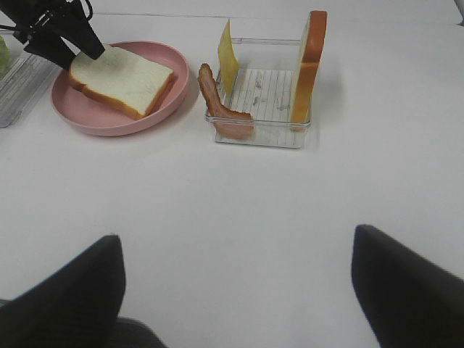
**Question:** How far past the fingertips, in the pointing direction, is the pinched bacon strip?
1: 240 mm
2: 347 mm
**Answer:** 2: 347 mm

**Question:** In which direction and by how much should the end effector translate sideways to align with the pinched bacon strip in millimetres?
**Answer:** 19 mm right

